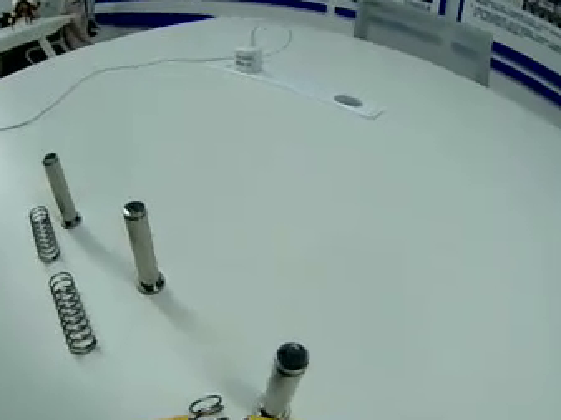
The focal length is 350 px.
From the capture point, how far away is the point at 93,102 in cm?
41.0

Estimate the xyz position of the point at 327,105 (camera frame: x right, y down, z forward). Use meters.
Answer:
(0.064, -0.136, 0.443)

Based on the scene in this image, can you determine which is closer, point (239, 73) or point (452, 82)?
point (239, 73)

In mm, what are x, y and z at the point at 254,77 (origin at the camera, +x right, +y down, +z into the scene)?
(-33, -203, 507)

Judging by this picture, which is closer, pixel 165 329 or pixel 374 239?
pixel 165 329

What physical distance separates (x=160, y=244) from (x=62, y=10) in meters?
2.602

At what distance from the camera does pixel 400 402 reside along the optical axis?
152 millimetres

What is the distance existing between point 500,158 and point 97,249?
1.593 feet

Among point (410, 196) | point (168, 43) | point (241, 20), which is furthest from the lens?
point (241, 20)

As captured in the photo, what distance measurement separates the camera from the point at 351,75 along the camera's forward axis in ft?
1.903

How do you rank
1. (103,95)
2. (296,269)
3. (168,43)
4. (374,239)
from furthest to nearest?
(168,43) → (103,95) → (374,239) → (296,269)

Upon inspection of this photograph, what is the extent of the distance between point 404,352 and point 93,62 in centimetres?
70.4

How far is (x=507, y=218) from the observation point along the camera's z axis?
0.300 meters

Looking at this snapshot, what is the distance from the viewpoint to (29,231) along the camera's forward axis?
0.213m

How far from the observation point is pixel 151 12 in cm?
283.8

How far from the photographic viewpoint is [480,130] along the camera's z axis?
48.3cm

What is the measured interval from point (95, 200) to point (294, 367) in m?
0.216

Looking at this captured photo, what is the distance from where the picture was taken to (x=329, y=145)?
35.2 cm

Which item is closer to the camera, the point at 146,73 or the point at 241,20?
the point at 146,73

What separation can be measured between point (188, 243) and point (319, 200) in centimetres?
10.9

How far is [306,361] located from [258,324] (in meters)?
0.077

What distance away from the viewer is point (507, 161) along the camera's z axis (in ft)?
1.348

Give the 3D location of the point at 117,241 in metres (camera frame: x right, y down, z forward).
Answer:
(-0.109, 0.020, 0.216)
